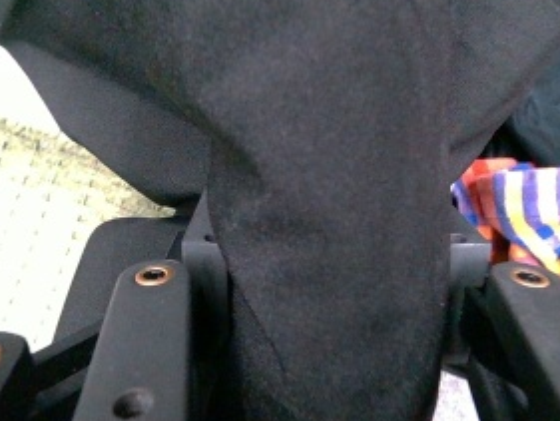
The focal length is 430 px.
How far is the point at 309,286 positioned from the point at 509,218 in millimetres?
260

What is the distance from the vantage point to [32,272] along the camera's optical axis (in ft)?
1.01

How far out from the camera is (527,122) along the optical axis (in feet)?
1.14

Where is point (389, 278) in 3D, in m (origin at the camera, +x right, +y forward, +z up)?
(0.018, 0.070, -0.011)

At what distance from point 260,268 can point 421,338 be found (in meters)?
0.03

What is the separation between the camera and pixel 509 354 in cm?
6.5

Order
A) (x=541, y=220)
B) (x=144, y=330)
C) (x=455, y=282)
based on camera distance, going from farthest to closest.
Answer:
(x=541, y=220) → (x=455, y=282) → (x=144, y=330)

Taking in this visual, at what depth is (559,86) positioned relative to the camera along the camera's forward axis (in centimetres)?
36.1

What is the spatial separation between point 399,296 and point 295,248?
1.9 cm

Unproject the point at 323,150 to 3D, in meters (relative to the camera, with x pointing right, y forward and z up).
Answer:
(0.007, 0.064, 0.009)

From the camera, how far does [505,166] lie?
34.9 cm

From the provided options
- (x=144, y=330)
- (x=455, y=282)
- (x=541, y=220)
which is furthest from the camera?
(x=541, y=220)

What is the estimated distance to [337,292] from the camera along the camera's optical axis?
69 millimetres

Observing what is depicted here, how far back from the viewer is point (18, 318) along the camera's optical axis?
306 mm

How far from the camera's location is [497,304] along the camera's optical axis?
7.1cm

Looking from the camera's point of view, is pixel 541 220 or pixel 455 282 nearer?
pixel 455 282

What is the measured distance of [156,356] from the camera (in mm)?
58

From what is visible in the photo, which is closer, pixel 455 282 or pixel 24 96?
pixel 455 282

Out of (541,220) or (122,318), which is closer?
(122,318)

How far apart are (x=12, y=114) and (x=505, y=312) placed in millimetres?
353

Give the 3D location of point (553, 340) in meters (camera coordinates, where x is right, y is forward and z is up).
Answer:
(0.039, 0.060, -0.018)

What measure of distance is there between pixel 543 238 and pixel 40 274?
34.4 cm

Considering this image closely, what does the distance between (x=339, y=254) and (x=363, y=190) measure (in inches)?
0.42
